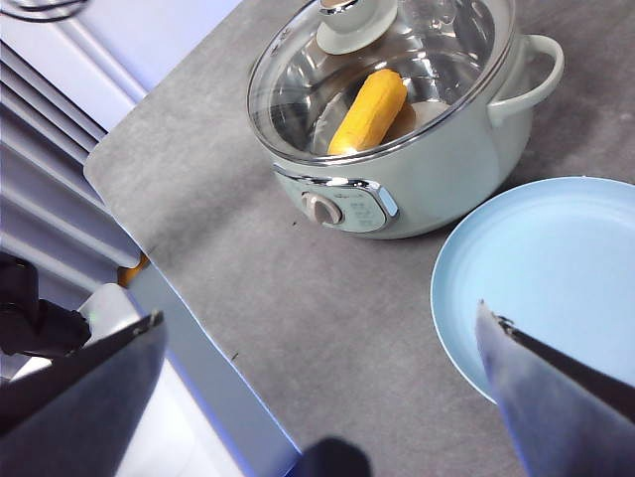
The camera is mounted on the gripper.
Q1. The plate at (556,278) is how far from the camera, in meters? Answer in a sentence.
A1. The plate at (556,278) lies at roughly 0.354m from the camera.

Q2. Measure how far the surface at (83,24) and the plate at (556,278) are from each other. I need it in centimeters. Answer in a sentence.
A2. The Euclidean distance from the surface at (83,24) to the plate at (556,278) measures 128.0cm.

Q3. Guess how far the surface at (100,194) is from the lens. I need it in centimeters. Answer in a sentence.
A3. The estimated depth of the surface at (100,194) from the camera is 71.0cm.

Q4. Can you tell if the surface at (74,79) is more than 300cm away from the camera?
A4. No

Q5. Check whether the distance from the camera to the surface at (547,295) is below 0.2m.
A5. No

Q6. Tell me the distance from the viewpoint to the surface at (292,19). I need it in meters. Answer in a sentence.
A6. The camera sees the surface at (292,19) at a depth of 0.443m.

